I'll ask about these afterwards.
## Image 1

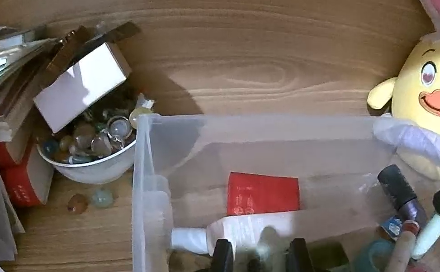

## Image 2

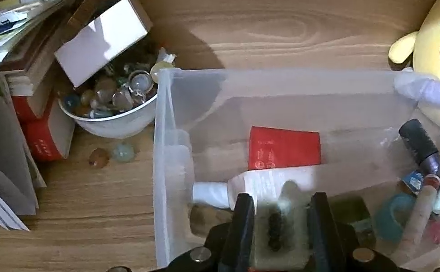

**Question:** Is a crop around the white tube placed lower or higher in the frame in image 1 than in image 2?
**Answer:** Lower.

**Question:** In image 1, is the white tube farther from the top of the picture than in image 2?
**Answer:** Yes.

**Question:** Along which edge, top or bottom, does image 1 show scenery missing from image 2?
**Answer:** Top.

